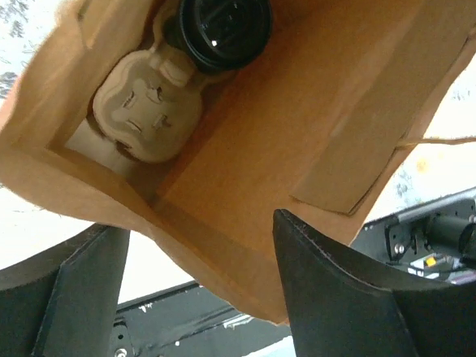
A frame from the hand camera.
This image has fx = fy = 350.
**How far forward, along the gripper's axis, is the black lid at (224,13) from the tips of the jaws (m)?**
Around 0.215 m forward.

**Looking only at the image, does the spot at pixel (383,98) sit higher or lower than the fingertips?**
In the image, the spot at pixel (383,98) appears higher than the fingertips.

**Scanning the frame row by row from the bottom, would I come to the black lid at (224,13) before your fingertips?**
No.

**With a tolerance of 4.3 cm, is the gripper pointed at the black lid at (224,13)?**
Yes.

